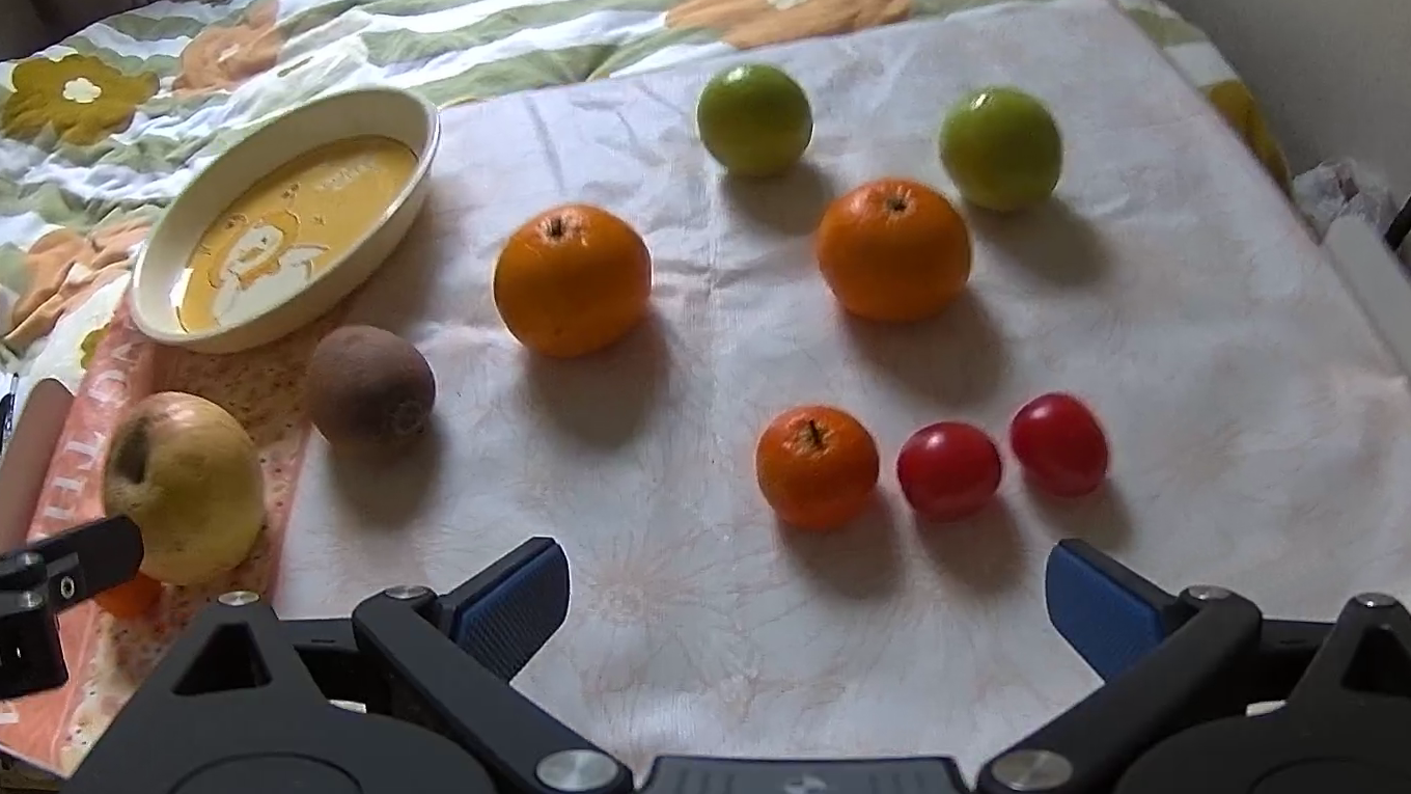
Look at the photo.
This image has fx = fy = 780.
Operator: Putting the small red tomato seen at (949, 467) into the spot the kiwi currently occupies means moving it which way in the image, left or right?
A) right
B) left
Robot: B
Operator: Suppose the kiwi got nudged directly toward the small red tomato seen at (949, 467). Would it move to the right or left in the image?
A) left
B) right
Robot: B
